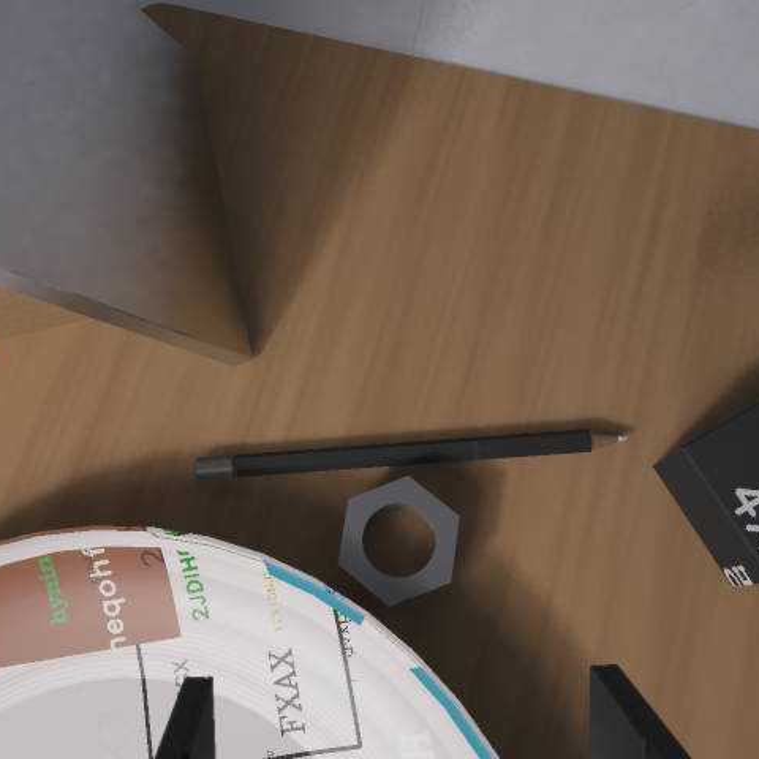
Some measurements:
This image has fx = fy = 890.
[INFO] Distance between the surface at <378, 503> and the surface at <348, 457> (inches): 0.8
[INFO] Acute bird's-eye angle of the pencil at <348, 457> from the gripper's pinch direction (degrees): 2
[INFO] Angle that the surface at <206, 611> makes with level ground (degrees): 20
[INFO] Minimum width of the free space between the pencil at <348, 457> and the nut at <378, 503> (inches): 0.2
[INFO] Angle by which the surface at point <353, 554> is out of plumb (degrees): 89
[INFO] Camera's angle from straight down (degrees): 15
